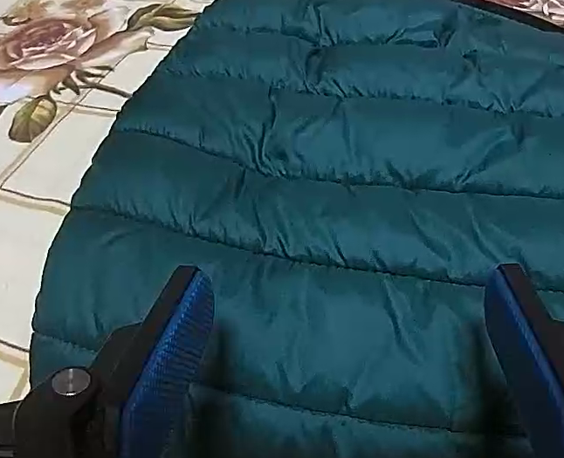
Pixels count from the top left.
**Question:** Which one is deeper in the image, the spot at (223, 162) or the spot at (360, 265)?
**Answer:** the spot at (223, 162)

**Question:** What's the camera's distance to the spot at (560, 158)?
**Answer:** 6.7 inches

**Question:** Say how far the spot at (1, 202) is from the spot at (455, 218).
**Answer:** 11.1 inches

**Question:** I'd like to know the distance between the spot at (346, 294) and the spot at (560, 158).
**Answer:** 3.6 inches

**Question:** Any idea how far the spot at (520, 201) is from the spot at (223, 162)?
**Answer:** 4.2 inches

**Question:** Given the spot at (346, 294) and the spot at (1, 202), return the one closer to the camera.
**Answer:** the spot at (346, 294)

